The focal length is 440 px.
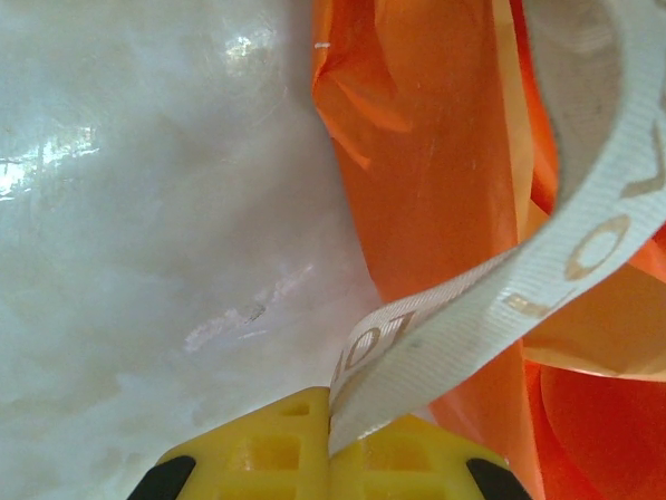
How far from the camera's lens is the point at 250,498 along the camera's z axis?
0.194 ft

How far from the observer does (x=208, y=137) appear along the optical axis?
115 millimetres

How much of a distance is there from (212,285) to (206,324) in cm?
1.3

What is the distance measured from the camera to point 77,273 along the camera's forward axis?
0.116 meters

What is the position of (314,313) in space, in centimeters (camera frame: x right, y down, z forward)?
(-0.6, 2.1, 14.6)

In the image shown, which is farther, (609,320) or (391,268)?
(391,268)

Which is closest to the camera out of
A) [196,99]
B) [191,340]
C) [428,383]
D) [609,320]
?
[428,383]

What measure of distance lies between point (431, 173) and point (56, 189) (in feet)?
0.300

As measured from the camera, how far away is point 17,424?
0.125m

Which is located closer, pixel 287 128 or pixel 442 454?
pixel 442 454

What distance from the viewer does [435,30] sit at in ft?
0.309

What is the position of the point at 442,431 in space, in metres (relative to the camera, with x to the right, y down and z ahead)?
(0.018, 0.030, 0.072)

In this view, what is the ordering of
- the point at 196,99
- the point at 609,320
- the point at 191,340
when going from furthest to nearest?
the point at 191,340 → the point at 196,99 → the point at 609,320

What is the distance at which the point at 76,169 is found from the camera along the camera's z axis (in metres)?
0.107

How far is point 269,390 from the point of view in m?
0.151

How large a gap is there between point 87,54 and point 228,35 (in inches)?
1.29

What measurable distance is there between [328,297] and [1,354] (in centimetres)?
9.4

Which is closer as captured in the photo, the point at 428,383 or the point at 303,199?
the point at 428,383

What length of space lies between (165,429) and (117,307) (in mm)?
47

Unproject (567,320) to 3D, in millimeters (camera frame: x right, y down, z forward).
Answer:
(47, 14, 89)

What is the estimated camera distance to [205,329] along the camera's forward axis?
13.5 cm

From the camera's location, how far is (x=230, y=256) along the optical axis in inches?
5.07

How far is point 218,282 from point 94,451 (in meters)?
0.069
